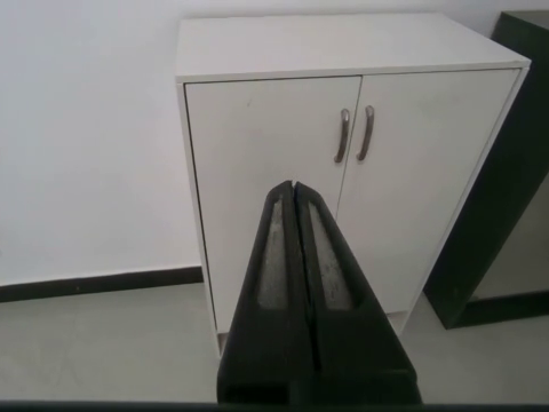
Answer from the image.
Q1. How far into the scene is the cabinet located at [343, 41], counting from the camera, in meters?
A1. approximately 0.536 m

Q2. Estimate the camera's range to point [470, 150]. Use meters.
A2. approximately 0.592 m

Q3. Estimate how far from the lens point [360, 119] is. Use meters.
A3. approximately 0.515 m

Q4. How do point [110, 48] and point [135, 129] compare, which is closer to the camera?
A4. point [110, 48]

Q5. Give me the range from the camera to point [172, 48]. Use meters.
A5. approximately 0.643 m

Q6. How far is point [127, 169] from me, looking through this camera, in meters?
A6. approximately 0.787 m

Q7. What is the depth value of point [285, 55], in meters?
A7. approximately 0.485 m

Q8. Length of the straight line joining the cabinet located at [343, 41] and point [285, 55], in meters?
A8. approximately 0.105 m

